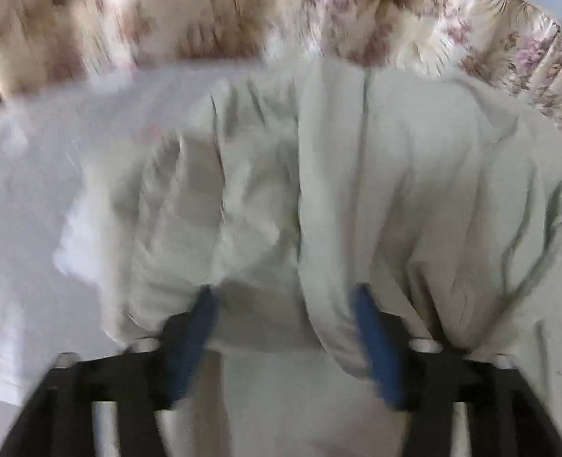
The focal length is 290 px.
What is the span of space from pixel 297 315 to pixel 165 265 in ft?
0.217

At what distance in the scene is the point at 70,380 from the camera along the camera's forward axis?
0.181 ft

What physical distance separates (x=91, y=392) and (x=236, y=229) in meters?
0.094

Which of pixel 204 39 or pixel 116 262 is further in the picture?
pixel 204 39

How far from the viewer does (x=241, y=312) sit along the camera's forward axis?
0.131 metres

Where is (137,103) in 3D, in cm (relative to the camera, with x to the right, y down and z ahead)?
(-14.7, -12.6, 24.9)

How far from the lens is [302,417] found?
12.2cm

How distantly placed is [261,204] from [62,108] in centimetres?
28.9

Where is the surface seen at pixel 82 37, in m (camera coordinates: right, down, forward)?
(-0.301, -0.283, 0.283)

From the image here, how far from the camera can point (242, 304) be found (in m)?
0.129

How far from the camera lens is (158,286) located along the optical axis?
122mm

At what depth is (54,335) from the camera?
0.433 feet

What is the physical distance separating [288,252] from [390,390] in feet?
0.258

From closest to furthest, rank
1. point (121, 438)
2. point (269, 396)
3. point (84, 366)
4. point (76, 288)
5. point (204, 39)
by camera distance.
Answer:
point (121, 438) → point (84, 366) → point (269, 396) → point (76, 288) → point (204, 39)

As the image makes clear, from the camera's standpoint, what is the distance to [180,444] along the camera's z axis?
0.309 ft

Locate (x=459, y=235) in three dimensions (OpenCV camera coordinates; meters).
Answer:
(0.094, 0.004, 0.131)

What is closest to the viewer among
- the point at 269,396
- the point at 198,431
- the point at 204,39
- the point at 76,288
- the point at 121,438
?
the point at 121,438

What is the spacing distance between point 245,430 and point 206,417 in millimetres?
22

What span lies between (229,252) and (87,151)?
18.8cm

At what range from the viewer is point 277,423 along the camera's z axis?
0.120 metres

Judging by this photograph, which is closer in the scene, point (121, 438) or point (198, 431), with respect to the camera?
point (121, 438)

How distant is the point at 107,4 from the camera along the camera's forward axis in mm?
214
